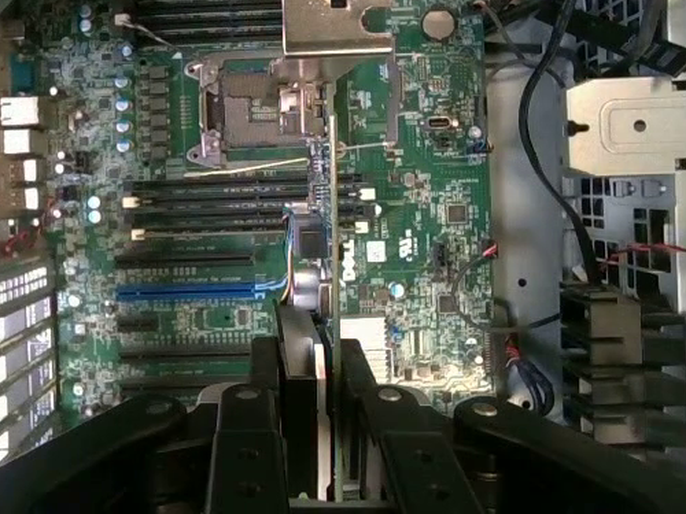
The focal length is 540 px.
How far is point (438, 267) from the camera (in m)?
0.34
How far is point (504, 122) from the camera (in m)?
0.35
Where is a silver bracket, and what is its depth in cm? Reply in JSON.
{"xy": [637, 126], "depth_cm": 25.7}
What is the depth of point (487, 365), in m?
0.34
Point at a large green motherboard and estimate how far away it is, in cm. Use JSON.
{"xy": [131, 106], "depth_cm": 34.7}
